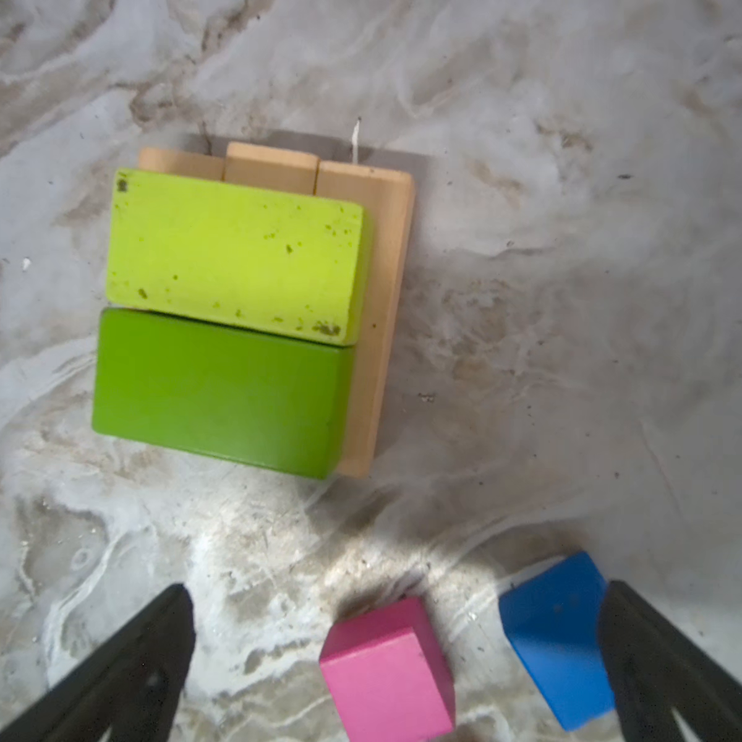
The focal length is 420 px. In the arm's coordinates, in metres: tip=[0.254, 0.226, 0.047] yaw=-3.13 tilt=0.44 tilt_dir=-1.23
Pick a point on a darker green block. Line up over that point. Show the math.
Darker green block: at (227, 392)
Going straight down, the gripper lands at: (408, 539)
Gap right in the picture: about -0.038 m
Gap up in the picture: about 0.044 m
Picture right, in the arm's axes = (cos(yaw), sin(yaw)) = (cos(-3.13), sin(-3.13)) = (-1.000, -0.012)
Picture up, in the arm's axes = (-sin(yaw), cos(yaw)) = (0.012, -1.000)
Move = gap right * picture right + gap up * picture up = -0.038 * (-1.000, -0.012) + 0.044 * (0.012, -1.000) = (0.039, -0.044) m
Goal = tip + move = (0.254, 0.226) + (0.039, -0.044) = (0.293, 0.182) m
Length of the move = sqrt(0.039^2 + (-0.044)^2) = 0.059 m
Lined up before the move (within 0.02 m)? 0.059 >= 0.02, so no
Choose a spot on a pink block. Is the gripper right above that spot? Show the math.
Pink block: at (388, 676)
Going straight down, the gripper lands at: (408, 539)
Gap right in the picture: about -0.003 m
Gap up in the picture: about -0.030 m
Picture right, in the arm's axes = (cos(yaw), sin(yaw)) = (cos(-3.13), sin(-3.13)) = (-1.000, -0.012)
Picture up, in the arm's axes = (-sin(yaw), cos(yaw)) = (0.012, -1.000)
Move = gap right * picture right + gap up * picture up = -0.003 * (-1.000, -0.012) + (-0.030) * (0.012, -1.000) = (0.003, 0.030) m
Goal = tip + move = (0.254, 0.226) + (0.003, 0.030) = (0.257, 0.256) m
Length of the move = sqrt(0.003^2 + 0.030^2) = 0.030 m
Lined up (within 0.02 m)? 0.030 >= 0.02, so no
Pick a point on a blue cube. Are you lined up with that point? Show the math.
Blue cube: at (548, 609)
Going straight down, the gripper lands at: (408, 539)
Gap right in the picture: about 0.039 m
Gap up in the picture: about -0.010 m
Picture right, in the arm's axes = (cos(yaw), sin(yaw)) = (cos(-3.13), sin(-3.13)) = (-1.000, -0.012)
Picture up, in the arm's axes = (-sin(yaw), cos(yaw)) = (0.012, -1.000)
Move = gap right * picture right + gap up * picture up = 0.039 * (-1.000, -0.012) + (-0.010) * (0.012, -1.000) = (-0.039, 0.010) m
Goal = tip + move = (0.254, 0.226) + (-0.039, 0.010) = (0.215, 0.236) m
Length of the move = sqrt((-0.039)^2 + 0.010^2) = 0.040 m
Lined up (within 0.02 m)? 0.040 >= 0.02, so no
